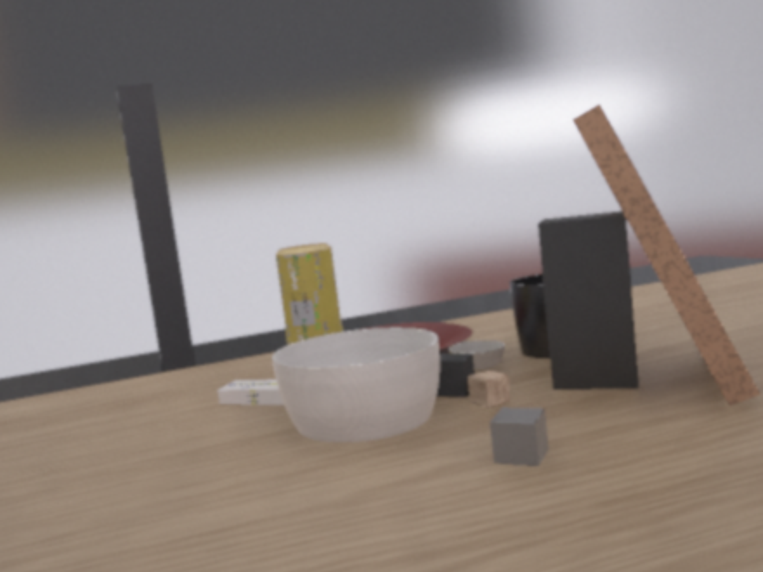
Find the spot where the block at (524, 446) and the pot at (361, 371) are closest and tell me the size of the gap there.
71 mm

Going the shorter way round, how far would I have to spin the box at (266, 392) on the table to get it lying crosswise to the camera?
21°

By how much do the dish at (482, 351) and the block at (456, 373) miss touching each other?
57 mm

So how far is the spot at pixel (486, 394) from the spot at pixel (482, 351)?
163 mm

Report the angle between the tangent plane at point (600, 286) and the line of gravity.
0°

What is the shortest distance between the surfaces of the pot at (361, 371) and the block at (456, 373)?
7 mm

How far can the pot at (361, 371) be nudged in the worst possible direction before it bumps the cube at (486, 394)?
25 mm

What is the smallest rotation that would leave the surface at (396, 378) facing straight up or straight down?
86°

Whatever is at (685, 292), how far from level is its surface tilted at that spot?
90°

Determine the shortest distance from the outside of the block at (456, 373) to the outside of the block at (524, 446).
120 mm

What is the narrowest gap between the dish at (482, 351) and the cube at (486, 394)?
84 mm

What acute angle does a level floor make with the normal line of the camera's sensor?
7°

